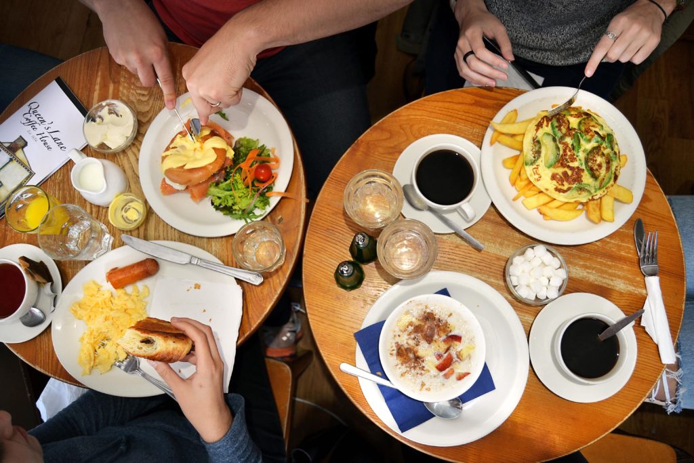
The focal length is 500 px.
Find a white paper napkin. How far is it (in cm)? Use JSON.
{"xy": [204, 312], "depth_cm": 74.2}
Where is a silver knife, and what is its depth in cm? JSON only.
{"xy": [189, 259], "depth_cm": 73.6}
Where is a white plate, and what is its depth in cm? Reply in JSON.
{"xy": [165, 312], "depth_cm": 75.4}
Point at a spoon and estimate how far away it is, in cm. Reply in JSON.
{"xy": [433, 407], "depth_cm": 68.0}
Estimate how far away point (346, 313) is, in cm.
72.5
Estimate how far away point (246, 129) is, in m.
0.816
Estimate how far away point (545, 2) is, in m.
0.834
